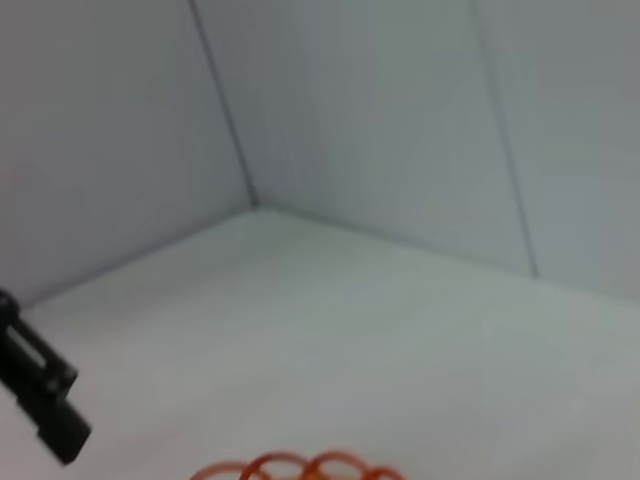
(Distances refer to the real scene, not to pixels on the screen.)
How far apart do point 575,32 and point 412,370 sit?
0.214 meters

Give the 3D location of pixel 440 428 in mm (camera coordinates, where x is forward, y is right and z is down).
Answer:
(520, 62, 97)

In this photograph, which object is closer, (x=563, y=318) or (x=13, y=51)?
(x=563, y=318)

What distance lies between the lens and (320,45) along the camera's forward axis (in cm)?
74.9

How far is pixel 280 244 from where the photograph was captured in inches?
33.79

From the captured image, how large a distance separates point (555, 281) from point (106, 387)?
0.999 ft

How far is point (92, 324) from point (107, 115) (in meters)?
0.196

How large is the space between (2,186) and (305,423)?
40.9 centimetres

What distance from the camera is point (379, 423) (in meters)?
0.542

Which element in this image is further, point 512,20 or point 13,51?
point 13,51

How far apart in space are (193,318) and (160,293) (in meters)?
0.079

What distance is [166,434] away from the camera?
597 mm

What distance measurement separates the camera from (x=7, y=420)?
0.678m

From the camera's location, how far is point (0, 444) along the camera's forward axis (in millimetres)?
648

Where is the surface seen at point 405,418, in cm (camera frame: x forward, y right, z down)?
(53.8, 4.6, 9.5)

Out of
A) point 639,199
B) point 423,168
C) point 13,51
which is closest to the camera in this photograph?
point 639,199

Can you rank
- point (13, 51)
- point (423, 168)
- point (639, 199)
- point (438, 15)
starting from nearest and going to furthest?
1. point (639, 199)
2. point (438, 15)
3. point (423, 168)
4. point (13, 51)

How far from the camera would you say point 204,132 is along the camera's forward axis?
0.939 meters

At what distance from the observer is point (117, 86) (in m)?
0.889

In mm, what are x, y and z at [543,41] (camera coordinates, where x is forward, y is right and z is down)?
(545, 125, -111)

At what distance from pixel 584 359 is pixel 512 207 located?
12.8cm

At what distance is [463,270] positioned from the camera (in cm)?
69.8

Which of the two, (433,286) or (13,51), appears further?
(13,51)
